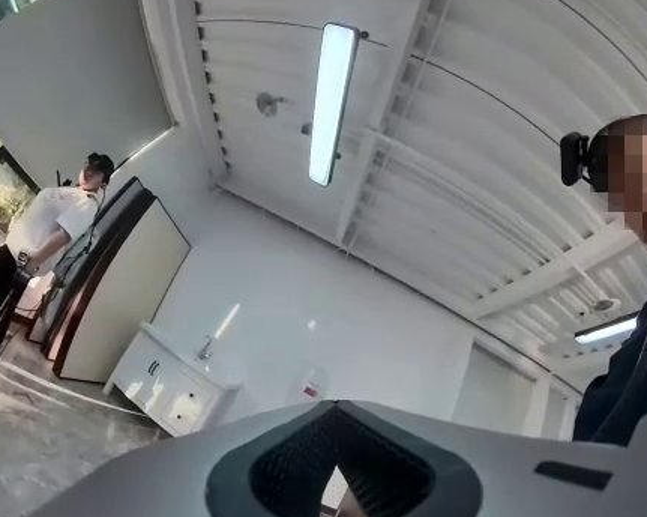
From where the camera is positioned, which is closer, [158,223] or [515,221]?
[515,221]

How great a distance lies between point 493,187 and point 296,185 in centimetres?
211.2

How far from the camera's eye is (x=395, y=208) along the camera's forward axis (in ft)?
7.531

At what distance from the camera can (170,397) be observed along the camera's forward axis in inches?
61.25

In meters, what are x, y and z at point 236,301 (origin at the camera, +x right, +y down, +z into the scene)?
(-1.029, 0.485, 2.553)

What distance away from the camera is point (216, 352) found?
222.9 centimetres

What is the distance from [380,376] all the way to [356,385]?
0.300 metres

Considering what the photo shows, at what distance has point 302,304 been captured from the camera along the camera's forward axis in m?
2.626

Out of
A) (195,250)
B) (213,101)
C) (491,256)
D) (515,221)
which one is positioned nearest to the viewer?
(515,221)

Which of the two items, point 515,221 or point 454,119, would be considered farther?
point 515,221

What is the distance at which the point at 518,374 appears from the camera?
8.229 ft

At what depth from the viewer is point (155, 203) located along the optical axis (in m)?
2.039

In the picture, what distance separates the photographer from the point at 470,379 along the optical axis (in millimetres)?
2412

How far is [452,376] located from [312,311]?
6.386ft

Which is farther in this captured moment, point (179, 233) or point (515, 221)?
point (179, 233)

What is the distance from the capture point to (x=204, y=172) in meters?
3.016

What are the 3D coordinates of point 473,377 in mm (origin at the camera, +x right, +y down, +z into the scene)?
(2036, 1564, 2425)

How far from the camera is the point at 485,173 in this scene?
1.526 metres

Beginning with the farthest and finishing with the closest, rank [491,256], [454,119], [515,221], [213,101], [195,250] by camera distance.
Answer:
[195,250] → [213,101] → [491,256] → [515,221] → [454,119]

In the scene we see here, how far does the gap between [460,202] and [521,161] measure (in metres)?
0.630

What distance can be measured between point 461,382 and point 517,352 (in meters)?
1.208

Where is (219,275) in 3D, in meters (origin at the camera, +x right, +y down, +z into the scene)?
(-1.285, 0.191, 2.693)

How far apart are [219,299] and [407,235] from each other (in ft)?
7.556
